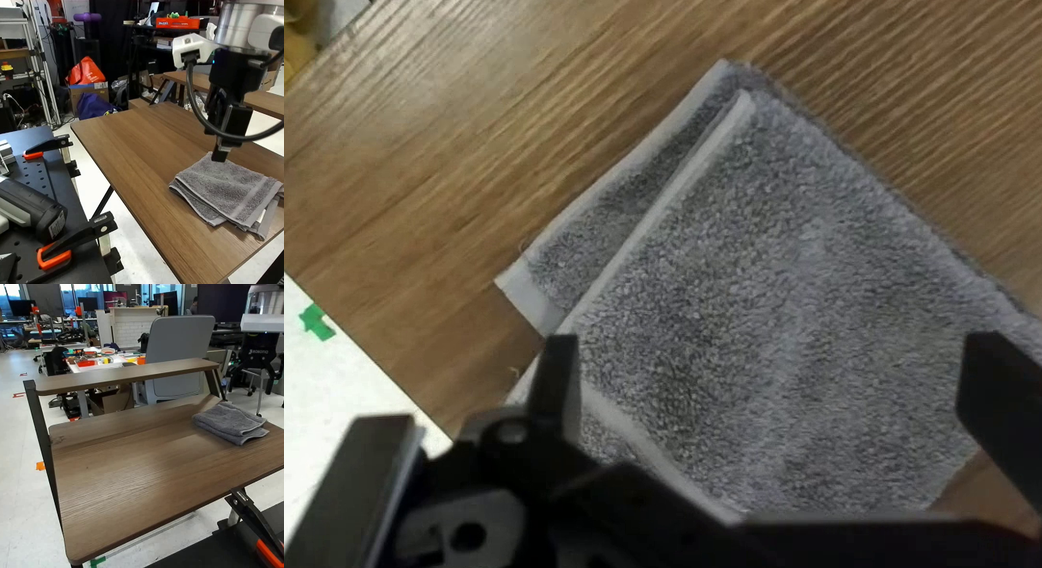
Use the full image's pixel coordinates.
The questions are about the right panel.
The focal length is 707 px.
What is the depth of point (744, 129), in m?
0.227
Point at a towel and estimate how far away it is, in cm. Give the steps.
Position in the image: (789, 271)
Opposite edges: (588, 189), (943, 491)
Span in pixels = sqrt((943 - 588)^2 + (491 - 189)^2) = 466 px
Real span: about 17.1 cm
Depth = focal length * real span / span in pixels = 707 * 17.1 / 466 = 25.9 cm
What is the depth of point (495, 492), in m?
0.107
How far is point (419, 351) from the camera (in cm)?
28.1
